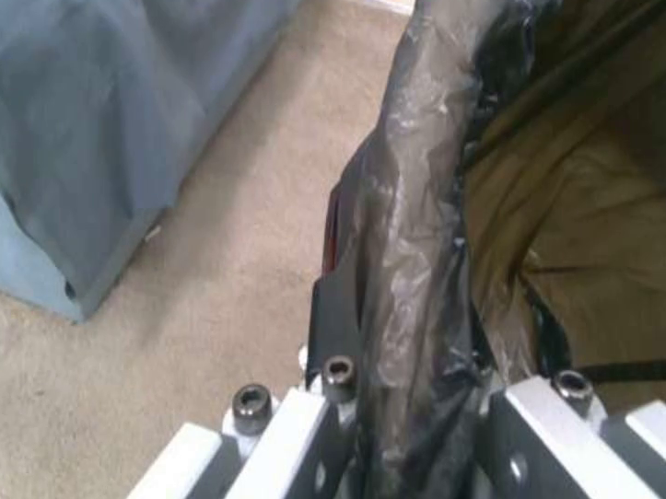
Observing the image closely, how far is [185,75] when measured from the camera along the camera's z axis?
0.410 metres

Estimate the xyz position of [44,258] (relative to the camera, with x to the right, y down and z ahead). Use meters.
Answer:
(-0.251, 0.006, 0.392)

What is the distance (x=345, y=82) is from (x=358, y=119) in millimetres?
79

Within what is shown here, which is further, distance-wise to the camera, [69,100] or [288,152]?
[288,152]

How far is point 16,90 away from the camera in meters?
0.254

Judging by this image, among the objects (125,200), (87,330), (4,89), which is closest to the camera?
(4,89)

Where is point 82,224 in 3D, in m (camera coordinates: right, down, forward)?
(-0.179, -0.013, 0.321)

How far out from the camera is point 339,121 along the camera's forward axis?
69.7 centimetres

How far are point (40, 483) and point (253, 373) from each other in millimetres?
190

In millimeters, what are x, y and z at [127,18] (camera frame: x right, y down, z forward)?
(-145, -122, 318)

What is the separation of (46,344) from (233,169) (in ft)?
0.884

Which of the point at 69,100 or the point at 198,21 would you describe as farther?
the point at 198,21

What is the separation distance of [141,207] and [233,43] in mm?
213

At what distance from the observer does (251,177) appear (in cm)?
60.7

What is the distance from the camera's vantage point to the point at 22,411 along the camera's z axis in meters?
0.404

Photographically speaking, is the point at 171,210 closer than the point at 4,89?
No

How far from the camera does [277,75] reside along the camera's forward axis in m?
0.744

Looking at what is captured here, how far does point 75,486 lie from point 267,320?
0.206 meters

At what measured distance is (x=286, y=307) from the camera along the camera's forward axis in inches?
19.73

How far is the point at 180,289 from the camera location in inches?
19.51

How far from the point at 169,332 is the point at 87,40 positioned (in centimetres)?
24.2

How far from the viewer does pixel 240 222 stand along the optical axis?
0.562 m

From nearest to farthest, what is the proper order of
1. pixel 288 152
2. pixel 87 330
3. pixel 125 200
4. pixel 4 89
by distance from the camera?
pixel 4 89
pixel 125 200
pixel 87 330
pixel 288 152
